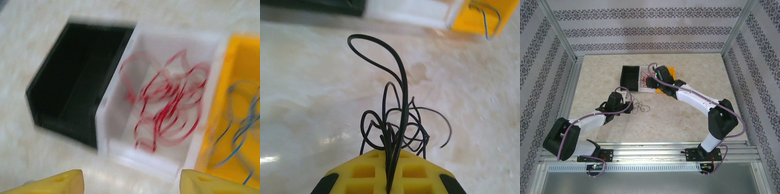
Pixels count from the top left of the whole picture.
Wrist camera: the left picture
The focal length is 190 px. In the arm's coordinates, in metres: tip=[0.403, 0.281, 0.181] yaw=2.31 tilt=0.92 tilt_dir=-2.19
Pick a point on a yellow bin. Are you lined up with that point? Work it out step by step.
Yellow bin: at (225, 87)
Spot straight below the gripper: (165, 189)
Error right in the image ≈ 0.077 m
Error up in the image ≈ 0.093 m
Image right, in the arm's axes = (cos(yaw), sin(yaw)) = (cos(2.31), sin(2.31)) = (-0.674, 0.739)
Image up, in the arm's axes = (-sin(yaw), cos(yaw)) = (-0.739, -0.674)
Move = error right × image right + error up × image up = 0.077 × (-0.674, 0.739) + 0.093 × (-0.739, -0.674) = (-0.121, -0.006) m
New position = tip + move = (0.403, 0.281) + (-0.121, -0.006) = (0.282, 0.275) m
Distance to move = √((-0.121)² + (-0.006)²) = 0.121 m
Lined up (within 0.02 m)? 0.121 ≥ 0.02, so no
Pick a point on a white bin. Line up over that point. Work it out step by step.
White bin: at (121, 149)
Spot straight below the gripper: (165, 189)
Error right in the image ≈ -0.047 m
Error up in the image ≈ 0.045 m
Image right, in the arm's axes = (cos(yaw), sin(yaw)) = (cos(2.31), sin(2.31)) = (-0.674, 0.739)
Image up, in the arm's axes = (-sin(yaw), cos(yaw)) = (-0.739, -0.674)
Move = error right × image right + error up × image up = -0.047 × (-0.674, 0.739) + 0.045 × (-0.739, -0.674) = (-0.002, -0.065) m
New position = tip + move = (0.403, 0.281) + (-0.002, -0.065) = (0.401, 0.216) m
Distance to move = √((-0.002)² + (-0.065)²) = 0.065 m
Lined up before the move (within 0.02 m)? 0.065 ≥ 0.02, so no
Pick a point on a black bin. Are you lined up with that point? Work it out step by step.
Black bin: at (74, 78)
Spot straight below the gripper: (165, 189)
Error right in the image ≈ -0.145 m
Error up in the image ≈ 0.184 m
Image right, in the arm's axes = (cos(yaw), sin(yaw)) = (cos(2.31), sin(2.31)) = (-0.674, 0.739)
Image up, in the arm's axes = (-sin(yaw), cos(yaw)) = (-0.739, -0.674)
Move = error right × image right + error up × image up = -0.145 × (-0.674, 0.739) + 0.184 × (-0.739, -0.674) = (-0.038, -0.231) m
New position = tip + move = (0.403, 0.281) + (-0.038, -0.231) = (0.365, 0.050) m
Distance to move = √((-0.038)² + (-0.231)²) = 0.234 m
Lined up (within 0.02 m)? 0.234 ≥ 0.02, so no
